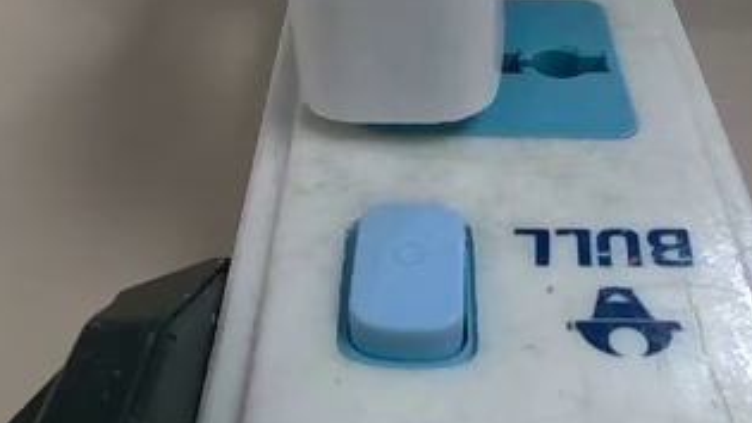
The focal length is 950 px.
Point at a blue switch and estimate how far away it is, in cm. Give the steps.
Location: (409, 307)
Opposite edges: (344, 284), (471, 284)
Apparent span = 471 − 344 = 127 px
Actual span ≈ 1.2 cm
Distance = focal length × actual span ÷ apparent span = 950 × 1.2 ÷ 127 = 9.0 cm
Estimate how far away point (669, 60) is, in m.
0.12
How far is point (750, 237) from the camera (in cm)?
9.9
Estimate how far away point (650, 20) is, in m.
0.13
